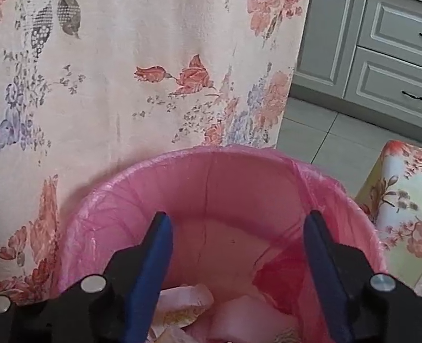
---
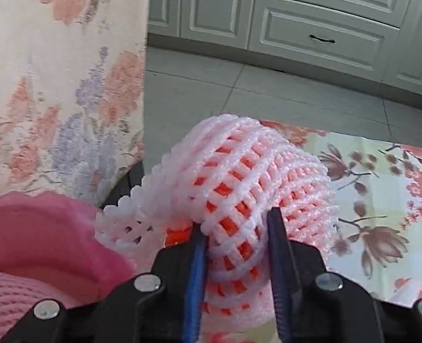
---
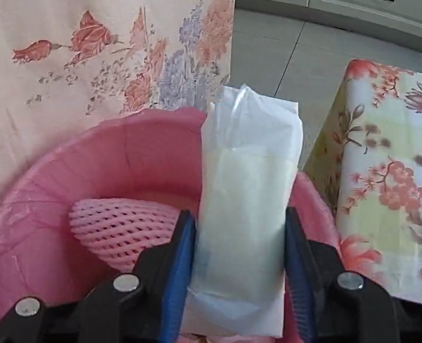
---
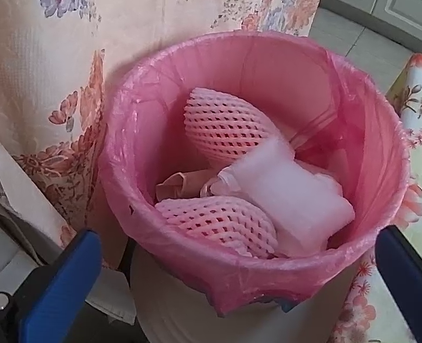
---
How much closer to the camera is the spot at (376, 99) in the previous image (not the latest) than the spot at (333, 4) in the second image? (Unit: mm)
983 mm
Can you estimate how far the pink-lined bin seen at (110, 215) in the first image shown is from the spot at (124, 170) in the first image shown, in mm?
41 mm
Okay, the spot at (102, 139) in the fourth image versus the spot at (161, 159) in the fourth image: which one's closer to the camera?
the spot at (102, 139) in the fourth image
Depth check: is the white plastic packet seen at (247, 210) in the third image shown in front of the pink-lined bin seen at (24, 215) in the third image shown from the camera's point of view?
yes
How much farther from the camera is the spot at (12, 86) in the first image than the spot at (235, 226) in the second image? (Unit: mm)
43 mm
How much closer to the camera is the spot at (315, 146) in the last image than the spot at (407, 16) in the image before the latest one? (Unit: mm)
958 mm
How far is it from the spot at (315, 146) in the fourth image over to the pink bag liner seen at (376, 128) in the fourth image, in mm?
102 mm
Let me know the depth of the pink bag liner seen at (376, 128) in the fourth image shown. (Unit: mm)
268 mm
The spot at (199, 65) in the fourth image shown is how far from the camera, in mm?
319 mm
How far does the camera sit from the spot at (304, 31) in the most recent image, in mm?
622 mm
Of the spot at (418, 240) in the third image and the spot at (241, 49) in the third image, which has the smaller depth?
the spot at (418, 240) in the third image
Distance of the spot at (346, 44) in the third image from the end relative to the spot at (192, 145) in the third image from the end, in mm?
1612 mm
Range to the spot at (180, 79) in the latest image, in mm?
319 mm
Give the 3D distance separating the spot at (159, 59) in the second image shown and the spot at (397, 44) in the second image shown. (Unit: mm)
1254 mm
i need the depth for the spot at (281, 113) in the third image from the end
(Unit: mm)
1474 mm
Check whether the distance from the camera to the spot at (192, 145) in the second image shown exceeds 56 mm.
yes
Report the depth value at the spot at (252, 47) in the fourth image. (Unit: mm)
316 mm
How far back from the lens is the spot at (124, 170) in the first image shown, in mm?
287 mm
